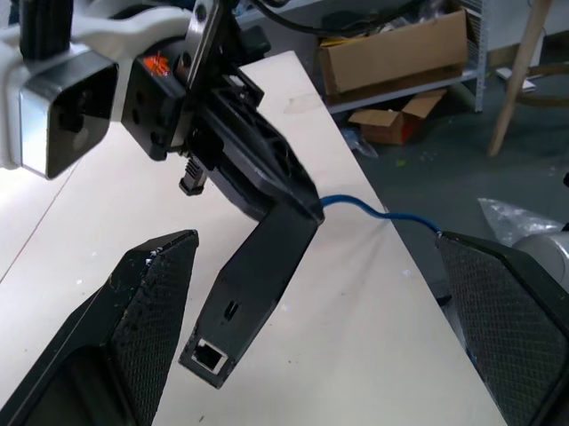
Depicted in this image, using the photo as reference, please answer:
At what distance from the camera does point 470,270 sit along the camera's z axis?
85mm

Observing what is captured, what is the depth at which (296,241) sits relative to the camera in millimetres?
125

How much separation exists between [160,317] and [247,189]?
78 mm

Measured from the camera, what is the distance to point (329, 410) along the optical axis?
179 mm

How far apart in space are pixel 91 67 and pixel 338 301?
0.600ft

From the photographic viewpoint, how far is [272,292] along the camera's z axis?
4.54 inches

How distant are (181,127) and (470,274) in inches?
4.71

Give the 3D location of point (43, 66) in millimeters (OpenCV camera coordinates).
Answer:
(-76, -47, 109)

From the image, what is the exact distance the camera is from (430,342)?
19.0 cm

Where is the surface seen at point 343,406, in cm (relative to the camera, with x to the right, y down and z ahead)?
(3.0, 9.8, 17.8)

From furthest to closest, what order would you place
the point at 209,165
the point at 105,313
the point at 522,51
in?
1. the point at 522,51
2. the point at 209,165
3. the point at 105,313

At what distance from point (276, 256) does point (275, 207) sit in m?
0.02

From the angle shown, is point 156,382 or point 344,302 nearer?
point 156,382

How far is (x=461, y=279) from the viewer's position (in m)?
0.09

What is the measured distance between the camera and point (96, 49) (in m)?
0.13

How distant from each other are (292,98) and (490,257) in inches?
18.48

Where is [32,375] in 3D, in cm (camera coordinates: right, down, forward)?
(-3.9, 2.5, 5.3)

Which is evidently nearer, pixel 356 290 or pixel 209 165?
pixel 209 165

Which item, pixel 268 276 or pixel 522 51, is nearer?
pixel 268 276

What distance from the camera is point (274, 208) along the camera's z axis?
0.420 feet

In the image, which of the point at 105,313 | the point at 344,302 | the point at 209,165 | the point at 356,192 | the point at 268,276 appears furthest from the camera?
the point at 356,192

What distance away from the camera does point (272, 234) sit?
0.12 metres
